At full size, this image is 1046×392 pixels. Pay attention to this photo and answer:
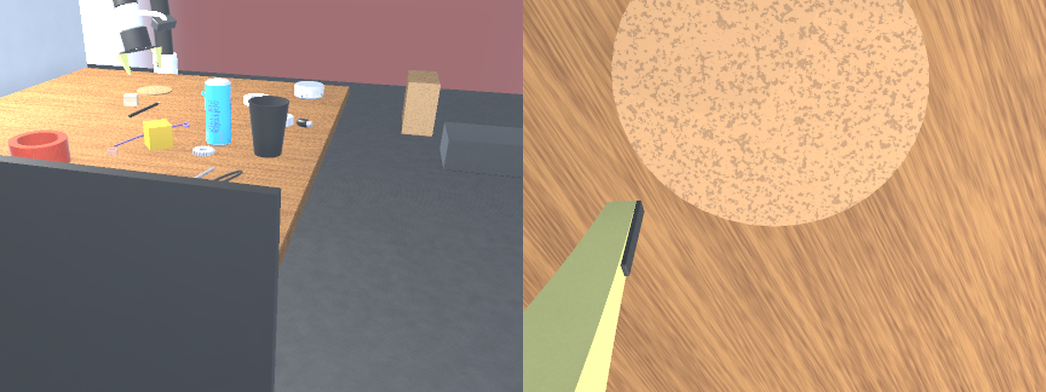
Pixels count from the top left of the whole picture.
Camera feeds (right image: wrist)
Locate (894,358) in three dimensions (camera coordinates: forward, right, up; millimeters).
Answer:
(253, 45, -67)

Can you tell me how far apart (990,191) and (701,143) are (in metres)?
0.101

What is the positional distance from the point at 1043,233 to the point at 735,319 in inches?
4.79

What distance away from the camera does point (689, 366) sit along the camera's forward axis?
0.857ft

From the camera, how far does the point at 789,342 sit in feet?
0.825

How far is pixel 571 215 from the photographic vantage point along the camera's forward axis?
0.735 ft

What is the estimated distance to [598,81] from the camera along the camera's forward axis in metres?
0.197

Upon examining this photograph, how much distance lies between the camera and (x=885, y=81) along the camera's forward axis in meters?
0.188

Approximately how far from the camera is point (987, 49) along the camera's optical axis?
0.186 m

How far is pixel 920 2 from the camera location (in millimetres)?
180

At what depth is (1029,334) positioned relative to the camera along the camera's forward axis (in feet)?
0.800

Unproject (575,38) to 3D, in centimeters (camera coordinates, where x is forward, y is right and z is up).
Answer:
(18.9, -6.7, 5.0)

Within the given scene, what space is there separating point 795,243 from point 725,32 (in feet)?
0.274

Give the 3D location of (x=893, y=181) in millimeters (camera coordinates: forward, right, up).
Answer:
(211, 38, 5)

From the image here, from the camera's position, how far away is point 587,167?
0.213 metres
